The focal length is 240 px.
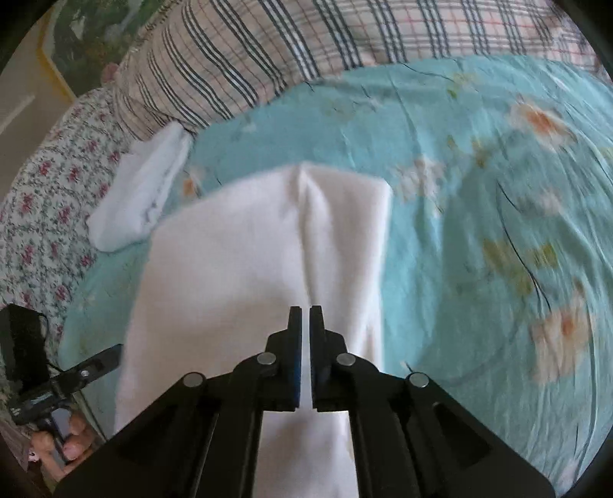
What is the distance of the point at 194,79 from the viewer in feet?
1.24

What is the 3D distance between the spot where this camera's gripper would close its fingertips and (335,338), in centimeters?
3.6

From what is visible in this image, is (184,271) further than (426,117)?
No

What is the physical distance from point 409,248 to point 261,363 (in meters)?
0.16

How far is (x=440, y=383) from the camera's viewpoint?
0.12 meters

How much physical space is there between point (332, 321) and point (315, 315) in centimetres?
3.0

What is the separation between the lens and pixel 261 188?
0.696ft

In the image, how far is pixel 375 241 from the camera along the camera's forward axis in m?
0.15

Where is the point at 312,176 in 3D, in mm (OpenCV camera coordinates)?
(6, -64, 192)

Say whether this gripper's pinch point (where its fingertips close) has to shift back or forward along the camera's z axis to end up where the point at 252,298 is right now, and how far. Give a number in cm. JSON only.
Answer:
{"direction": "forward", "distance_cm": 3.8}

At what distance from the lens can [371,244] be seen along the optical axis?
14.7cm

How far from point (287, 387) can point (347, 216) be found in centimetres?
12.5

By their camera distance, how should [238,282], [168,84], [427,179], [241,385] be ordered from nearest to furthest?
1. [241,385]
2. [238,282]
3. [427,179]
4. [168,84]

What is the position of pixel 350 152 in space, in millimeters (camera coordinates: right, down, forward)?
(56, -123, 269)

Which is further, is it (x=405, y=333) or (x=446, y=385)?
(x=405, y=333)

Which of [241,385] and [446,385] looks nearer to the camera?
[241,385]

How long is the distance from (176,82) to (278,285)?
1.778 feet

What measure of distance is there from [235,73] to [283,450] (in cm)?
57.0

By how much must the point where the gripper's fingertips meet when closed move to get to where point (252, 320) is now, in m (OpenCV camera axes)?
(-0.038, 0.011, 0.030)

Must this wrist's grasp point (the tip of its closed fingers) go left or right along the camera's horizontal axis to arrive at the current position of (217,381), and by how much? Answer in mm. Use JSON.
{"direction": "left", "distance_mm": 32}

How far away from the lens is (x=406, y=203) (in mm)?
216

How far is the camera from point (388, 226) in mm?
210

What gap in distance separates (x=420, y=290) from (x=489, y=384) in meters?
0.09

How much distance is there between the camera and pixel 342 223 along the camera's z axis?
6.59 inches

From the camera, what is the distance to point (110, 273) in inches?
17.55

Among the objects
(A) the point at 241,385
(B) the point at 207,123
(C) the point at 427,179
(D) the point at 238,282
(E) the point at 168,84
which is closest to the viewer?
(A) the point at 241,385

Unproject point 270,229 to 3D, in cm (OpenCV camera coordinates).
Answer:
(-2.8, -1.9, 19.4)
